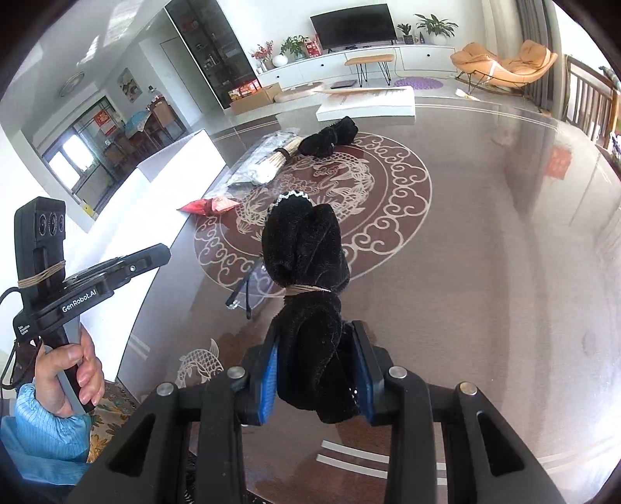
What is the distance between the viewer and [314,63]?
2048 millimetres

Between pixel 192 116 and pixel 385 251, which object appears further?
pixel 192 116

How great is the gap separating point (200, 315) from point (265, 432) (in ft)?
0.519

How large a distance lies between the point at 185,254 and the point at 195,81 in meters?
4.954

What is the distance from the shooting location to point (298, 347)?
9.6 cm

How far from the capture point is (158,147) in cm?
336.3

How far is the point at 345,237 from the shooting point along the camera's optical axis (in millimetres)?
254

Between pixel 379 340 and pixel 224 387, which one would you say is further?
pixel 379 340

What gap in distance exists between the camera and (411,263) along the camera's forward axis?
214 millimetres

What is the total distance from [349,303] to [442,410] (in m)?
0.154

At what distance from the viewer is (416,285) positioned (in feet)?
0.656

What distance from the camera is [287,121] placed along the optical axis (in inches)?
20.08

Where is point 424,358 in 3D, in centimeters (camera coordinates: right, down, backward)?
(8.7, 7.3, -16.5)

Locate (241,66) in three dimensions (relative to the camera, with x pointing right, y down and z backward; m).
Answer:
(-0.991, -2.718, -2.285)

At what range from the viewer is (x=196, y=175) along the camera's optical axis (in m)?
0.400

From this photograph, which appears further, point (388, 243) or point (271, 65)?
point (271, 65)

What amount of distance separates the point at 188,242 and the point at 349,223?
261 mm

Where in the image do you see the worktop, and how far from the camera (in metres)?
(485, 252), 0.191 metres
